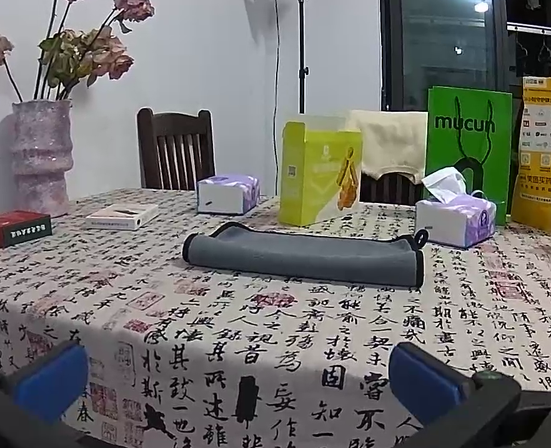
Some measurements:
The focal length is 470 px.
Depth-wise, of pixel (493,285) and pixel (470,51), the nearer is pixel (493,285).
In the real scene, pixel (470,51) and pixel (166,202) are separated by 76.9 inches, point to point.
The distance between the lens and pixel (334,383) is 13.3 inches.
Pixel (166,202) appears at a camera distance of 41.7 inches.
